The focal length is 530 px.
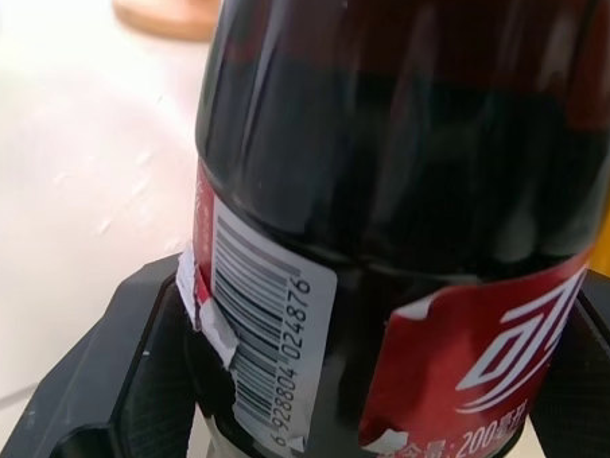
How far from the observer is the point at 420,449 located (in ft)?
0.20

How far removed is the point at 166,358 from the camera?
6.8 centimetres

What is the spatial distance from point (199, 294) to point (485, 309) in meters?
0.03

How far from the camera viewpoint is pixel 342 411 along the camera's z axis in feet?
0.20

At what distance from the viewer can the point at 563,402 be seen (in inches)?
2.85

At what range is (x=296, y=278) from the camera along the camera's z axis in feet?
0.18

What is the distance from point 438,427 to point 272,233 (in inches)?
1.18

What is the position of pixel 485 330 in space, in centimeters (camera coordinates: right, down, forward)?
(1.9, 1.1, 5.6)

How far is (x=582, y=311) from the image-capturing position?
70 mm

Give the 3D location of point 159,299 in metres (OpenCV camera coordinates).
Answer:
(-0.020, 0.010, 0.072)

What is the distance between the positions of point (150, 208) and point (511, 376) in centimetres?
17.3

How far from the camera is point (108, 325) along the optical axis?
2.70 inches

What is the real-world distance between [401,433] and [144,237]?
6.08 inches

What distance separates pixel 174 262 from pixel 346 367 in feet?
0.11

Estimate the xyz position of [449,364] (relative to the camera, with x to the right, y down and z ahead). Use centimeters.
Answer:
(1.6, 1.5, 5.7)

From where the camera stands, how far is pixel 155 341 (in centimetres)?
6.6

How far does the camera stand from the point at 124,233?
198mm
